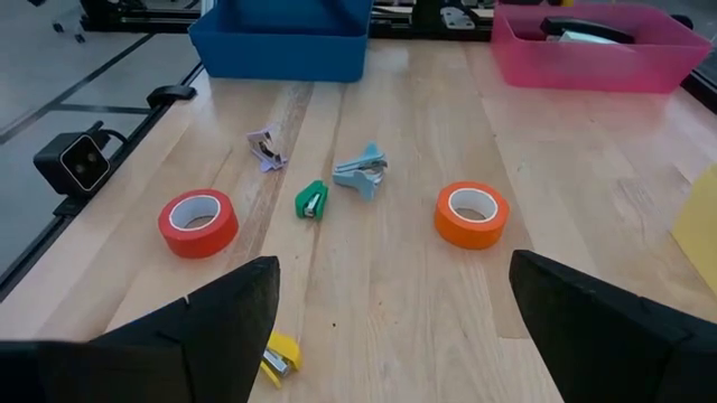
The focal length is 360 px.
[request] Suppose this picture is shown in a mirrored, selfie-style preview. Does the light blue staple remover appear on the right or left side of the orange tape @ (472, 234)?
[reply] Right
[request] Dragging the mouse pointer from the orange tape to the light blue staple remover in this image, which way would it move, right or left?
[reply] Left
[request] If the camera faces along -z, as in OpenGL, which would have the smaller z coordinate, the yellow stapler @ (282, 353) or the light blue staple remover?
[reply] The light blue staple remover
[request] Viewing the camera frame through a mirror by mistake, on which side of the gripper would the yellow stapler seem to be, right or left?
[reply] Right
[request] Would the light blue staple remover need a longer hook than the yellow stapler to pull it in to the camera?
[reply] Yes
